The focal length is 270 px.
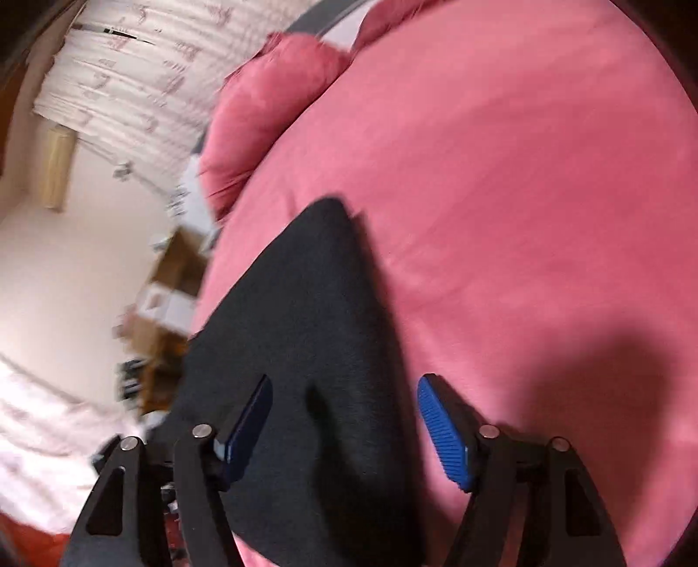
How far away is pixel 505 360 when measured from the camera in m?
0.08

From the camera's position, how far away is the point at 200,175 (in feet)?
3.08

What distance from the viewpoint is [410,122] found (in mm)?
188

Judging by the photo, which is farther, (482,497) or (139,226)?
(139,226)

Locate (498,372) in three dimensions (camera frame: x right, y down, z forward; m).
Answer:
(0.058, 0.025, 0.085)

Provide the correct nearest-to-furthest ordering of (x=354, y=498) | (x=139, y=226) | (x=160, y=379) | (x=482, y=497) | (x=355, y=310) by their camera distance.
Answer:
(x=482, y=497), (x=354, y=498), (x=355, y=310), (x=160, y=379), (x=139, y=226)

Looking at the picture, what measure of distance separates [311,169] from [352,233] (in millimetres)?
192

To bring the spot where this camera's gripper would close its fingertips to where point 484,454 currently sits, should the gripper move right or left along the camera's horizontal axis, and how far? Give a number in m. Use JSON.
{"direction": "right", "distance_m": 0.041}

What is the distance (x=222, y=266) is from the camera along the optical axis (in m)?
0.55

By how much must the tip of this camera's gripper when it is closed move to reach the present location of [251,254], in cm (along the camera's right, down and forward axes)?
(-13.4, -10.9, 24.7)

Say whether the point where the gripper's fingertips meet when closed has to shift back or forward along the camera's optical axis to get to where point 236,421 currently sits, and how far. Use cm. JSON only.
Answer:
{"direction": "back", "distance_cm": 5.1}

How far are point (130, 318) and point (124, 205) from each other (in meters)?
1.00

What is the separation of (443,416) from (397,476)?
3.6 cm

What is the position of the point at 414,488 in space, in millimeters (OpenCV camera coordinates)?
(29, 75, 88)

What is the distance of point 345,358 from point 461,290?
0.213 feet

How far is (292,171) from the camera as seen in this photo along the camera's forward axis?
1.302 ft

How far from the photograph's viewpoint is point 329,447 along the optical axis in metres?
0.12

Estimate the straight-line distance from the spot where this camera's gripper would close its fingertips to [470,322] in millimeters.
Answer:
65

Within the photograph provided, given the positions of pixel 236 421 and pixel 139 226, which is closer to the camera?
pixel 236 421

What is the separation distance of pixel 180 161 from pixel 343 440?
6.902 ft

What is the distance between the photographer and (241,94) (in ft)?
2.47

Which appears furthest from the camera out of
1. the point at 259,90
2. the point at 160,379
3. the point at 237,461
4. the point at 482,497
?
the point at 160,379

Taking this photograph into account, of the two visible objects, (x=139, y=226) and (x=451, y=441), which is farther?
(x=139, y=226)

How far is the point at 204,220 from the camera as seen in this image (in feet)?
5.98

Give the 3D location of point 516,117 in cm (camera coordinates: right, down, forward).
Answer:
(10.8, -11.5, 10.9)

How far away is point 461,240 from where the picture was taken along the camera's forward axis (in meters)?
0.12

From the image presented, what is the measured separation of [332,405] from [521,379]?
0.286ft
